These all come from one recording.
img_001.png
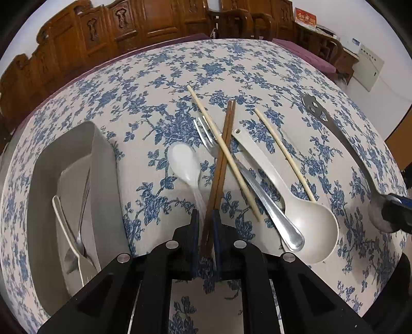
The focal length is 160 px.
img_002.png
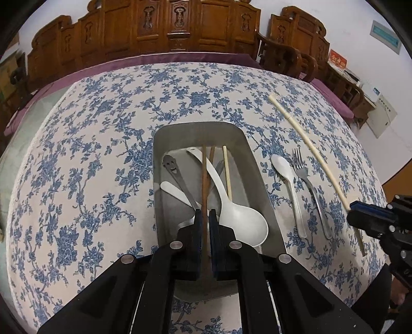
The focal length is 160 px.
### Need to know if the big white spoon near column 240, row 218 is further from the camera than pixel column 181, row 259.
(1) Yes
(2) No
(1)

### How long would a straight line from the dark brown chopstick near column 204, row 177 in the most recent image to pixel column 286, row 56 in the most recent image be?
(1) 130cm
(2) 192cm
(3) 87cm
(3)

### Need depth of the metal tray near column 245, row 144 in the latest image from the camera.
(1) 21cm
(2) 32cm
(1)

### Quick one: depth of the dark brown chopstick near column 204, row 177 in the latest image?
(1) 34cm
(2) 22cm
(2)

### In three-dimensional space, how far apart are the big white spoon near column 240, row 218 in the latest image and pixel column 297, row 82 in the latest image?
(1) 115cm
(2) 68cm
(2)

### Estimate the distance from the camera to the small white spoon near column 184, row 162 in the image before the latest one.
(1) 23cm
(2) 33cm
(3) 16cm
(3)

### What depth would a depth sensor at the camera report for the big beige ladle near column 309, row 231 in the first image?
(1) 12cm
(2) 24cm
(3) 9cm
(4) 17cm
(1)

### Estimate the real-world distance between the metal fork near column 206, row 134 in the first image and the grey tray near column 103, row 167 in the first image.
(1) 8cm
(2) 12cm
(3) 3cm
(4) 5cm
(2)

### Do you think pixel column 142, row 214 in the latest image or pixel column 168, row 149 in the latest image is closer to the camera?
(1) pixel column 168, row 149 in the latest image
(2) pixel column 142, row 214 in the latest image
(2)

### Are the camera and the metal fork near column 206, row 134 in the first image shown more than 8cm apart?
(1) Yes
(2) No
(1)

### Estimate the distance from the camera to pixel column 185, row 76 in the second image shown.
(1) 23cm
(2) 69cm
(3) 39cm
(3)

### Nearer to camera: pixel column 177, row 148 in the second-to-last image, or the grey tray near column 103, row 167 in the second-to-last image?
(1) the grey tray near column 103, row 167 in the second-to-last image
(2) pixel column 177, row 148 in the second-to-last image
(1)

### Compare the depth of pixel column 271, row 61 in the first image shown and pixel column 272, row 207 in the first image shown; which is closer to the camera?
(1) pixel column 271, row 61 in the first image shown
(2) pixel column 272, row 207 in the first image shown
(2)

